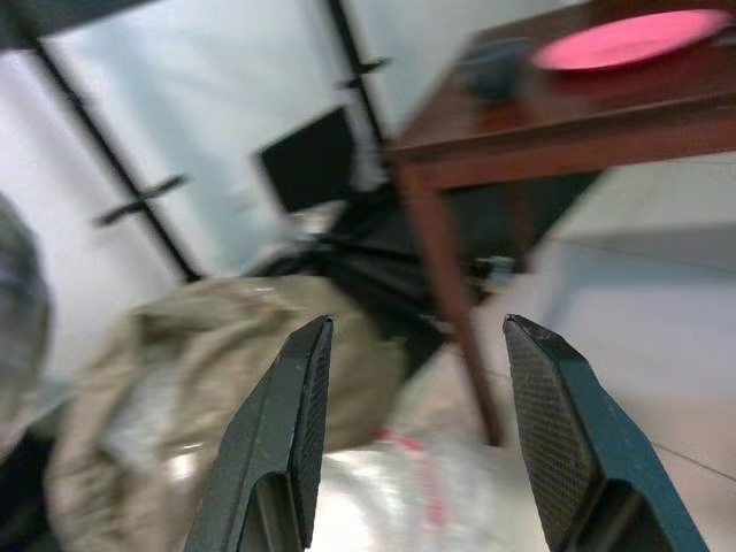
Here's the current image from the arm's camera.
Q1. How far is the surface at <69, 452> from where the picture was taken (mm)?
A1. 839 mm

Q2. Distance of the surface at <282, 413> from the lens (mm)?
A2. 77 mm

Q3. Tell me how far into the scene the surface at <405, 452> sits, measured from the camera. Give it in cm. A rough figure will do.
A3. 80 cm

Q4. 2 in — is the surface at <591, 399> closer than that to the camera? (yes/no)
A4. No

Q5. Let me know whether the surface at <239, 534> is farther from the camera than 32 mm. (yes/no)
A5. Yes

